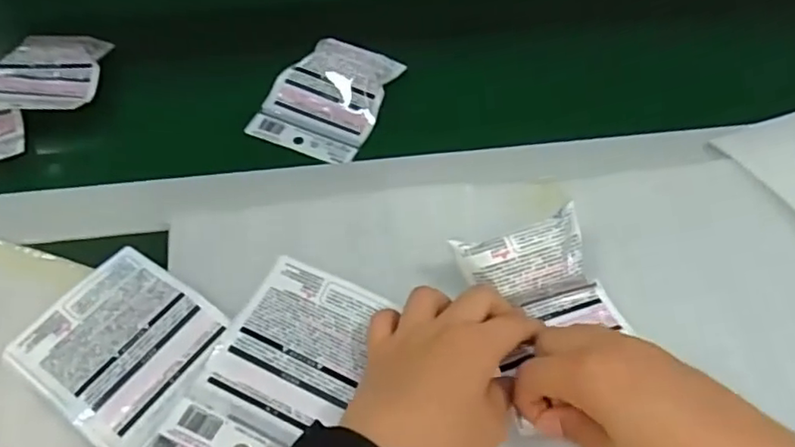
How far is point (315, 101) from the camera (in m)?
0.517
